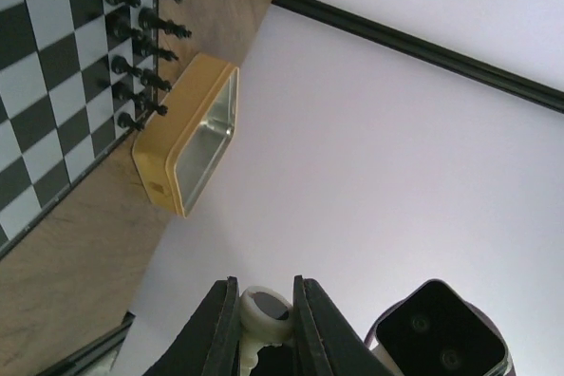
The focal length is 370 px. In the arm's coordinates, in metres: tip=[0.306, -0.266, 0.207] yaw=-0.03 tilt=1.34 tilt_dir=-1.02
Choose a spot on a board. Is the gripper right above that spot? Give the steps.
Board: at (39, 108)
Where the gripper would land: (266, 299)
Error right in the image ≈ 0.030 m, ignoring height (the point only appears left of the landing spot because of the viewpoint)
Error up in the image ≈ -0.134 m, ignoring height (the point only appears above the landing spot because of the viewpoint)
Image right, in the arm's axes = (cos(yaw), sin(yaw)) = (cos(-0.03), sin(-0.03)) = (1.000, -0.030)
Image up, in the arm's axes = (-sin(yaw), cos(yaw)) = (0.030, 1.000)
Move = error right · image right + error up · image up = 0.030 · (1.000, -0.030) + (-0.134) · (0.030, 1.000) = (0.026, -0.135) m
Goal = tip + move = (0.306, -0.266) + (0.026, -0.135) = (0.332, -0.401) m
Length of the move = √(0.026² + (-0.135)²) = 0.137 m
Lined up (within 0.02 m)? 0.137 ≥ 0.02, so no
